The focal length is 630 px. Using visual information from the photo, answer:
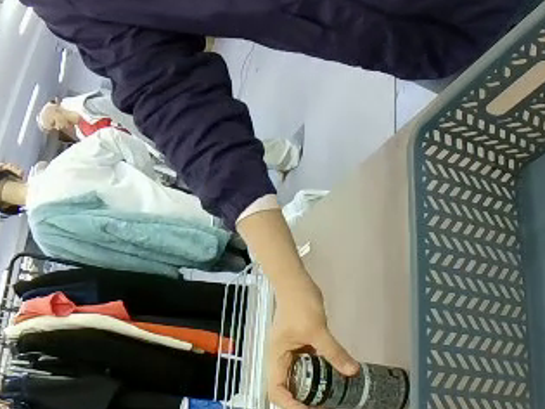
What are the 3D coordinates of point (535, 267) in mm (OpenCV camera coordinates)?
(243, 54, 542)

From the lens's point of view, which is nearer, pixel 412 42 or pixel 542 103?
pixel 542 103

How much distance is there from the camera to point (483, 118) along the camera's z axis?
0.549 meters

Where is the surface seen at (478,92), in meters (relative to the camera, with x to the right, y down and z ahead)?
(0.178, -0.100, 0.522)

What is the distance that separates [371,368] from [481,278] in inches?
8.43

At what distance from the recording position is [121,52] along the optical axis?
0.721 m

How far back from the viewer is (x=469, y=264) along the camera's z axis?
0.527 m

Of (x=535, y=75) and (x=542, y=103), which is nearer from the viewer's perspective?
(x=542, y=103)

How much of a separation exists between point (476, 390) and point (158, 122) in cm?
47.1

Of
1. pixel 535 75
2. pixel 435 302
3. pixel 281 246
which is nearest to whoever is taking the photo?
pixel 435 302

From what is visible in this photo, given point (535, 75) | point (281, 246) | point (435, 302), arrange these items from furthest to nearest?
1. point (281, 246)
2. point (535, 75)
3. point (435, 302)

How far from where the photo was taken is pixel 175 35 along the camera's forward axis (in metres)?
0.734

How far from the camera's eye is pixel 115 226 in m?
1.693

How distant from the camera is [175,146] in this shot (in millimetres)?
738

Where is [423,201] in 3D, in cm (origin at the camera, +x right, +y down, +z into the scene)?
(13.0, -0.4, 53.3)

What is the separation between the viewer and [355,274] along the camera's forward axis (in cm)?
92.1

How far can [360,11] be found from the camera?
0.677 metres

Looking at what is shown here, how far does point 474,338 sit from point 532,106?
0.213 meters

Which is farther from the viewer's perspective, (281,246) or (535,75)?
(281,246)

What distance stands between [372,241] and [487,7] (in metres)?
0.373

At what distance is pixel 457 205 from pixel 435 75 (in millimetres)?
282

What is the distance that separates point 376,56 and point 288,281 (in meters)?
0.292

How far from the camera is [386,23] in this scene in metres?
0.695
